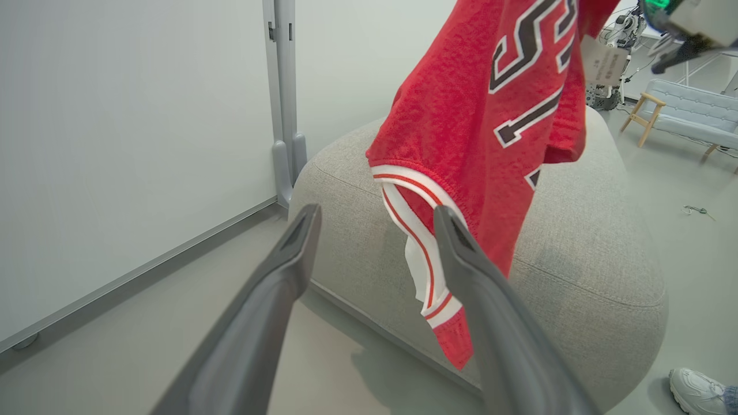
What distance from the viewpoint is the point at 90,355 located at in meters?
0.463

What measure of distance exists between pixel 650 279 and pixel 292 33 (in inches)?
29.95

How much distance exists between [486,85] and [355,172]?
0.281m

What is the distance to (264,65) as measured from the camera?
60.5 cm

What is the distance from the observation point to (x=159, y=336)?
1.675 feet

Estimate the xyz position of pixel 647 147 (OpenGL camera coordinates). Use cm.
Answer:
(206.0, 37.1, -199.0)

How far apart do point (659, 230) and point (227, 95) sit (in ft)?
5.367

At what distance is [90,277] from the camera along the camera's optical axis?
473 mm

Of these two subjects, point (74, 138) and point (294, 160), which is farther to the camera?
point (294, 160)

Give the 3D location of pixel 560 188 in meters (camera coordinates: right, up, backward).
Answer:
(0.286, 0.014, -0.415)

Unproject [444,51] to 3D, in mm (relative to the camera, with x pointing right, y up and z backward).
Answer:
(47, 91, -174)

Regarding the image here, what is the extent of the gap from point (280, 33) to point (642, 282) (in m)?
0.753

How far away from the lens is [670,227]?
45.21 inches

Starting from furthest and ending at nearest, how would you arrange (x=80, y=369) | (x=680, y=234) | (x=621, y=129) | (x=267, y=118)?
(x=621, y=129), (x=680, y=234), (x=267, y=118), (x=80, y=369)

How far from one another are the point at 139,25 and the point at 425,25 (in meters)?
0.993

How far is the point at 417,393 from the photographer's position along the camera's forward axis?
1.610 feet

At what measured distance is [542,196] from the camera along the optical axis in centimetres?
39.4

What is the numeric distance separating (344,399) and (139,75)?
0.629m

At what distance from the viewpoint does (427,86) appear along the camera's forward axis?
0.181 metres

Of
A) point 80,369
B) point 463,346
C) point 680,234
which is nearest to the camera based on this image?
point 463,346

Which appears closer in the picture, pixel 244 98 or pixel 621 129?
pixel 244 98

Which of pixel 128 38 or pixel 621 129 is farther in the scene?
pixel 621 129

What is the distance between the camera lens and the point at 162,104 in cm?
47.0
